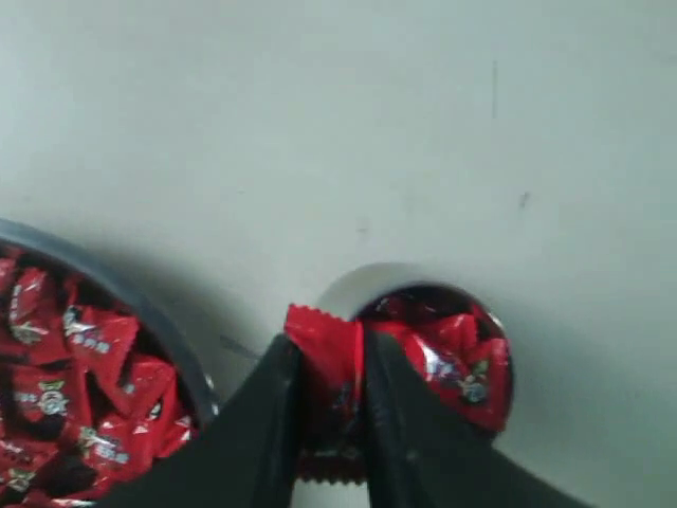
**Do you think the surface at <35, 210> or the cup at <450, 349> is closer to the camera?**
The cup at <450, 349>, by the look of it.

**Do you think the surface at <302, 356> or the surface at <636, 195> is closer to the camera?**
The surface at <302, 356>, by the look of it.

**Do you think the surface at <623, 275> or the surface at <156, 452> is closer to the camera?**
The surface at <156, 452>, by the look of it.

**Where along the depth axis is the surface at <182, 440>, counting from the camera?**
Looks like 21.8 cm.

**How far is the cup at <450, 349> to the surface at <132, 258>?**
Roughly 14.5 cm.

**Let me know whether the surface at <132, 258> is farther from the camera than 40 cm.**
No.

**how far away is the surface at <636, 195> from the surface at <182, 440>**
It's about 24.6 cm.

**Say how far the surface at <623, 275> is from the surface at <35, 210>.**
Somewhere around 28.1 cm.

